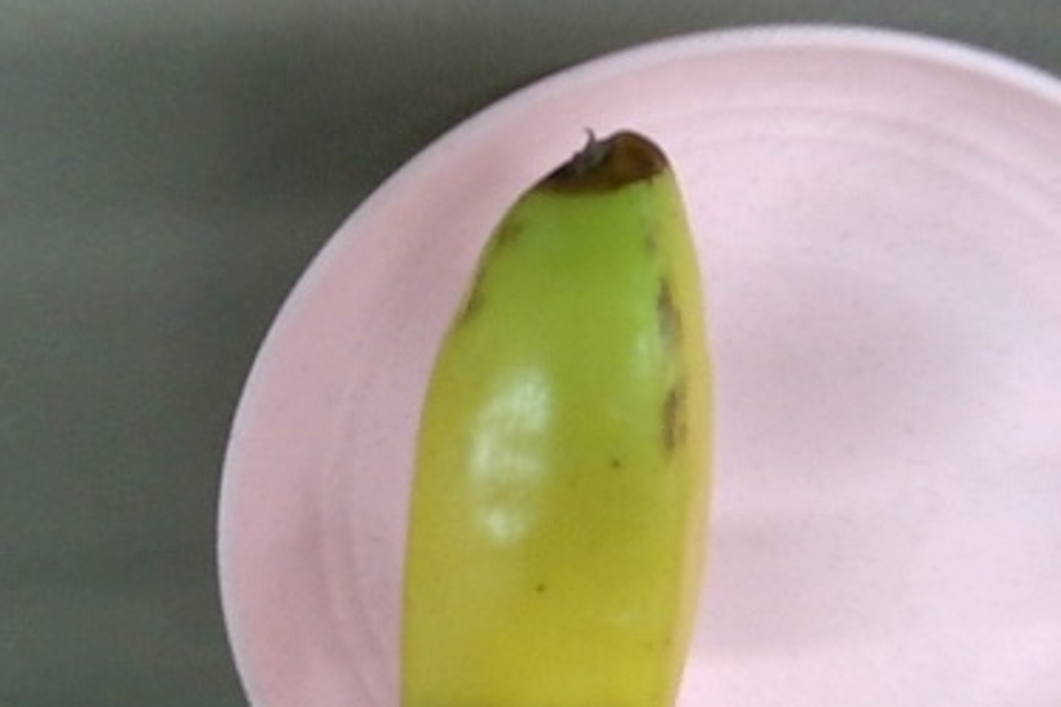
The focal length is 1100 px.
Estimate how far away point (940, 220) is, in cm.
19.0
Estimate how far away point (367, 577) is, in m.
0.216
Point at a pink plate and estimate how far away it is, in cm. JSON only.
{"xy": [1034, 475], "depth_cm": 20.8}
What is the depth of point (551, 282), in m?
0.117
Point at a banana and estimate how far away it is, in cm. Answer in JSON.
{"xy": [560, 484], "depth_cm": 11.8}
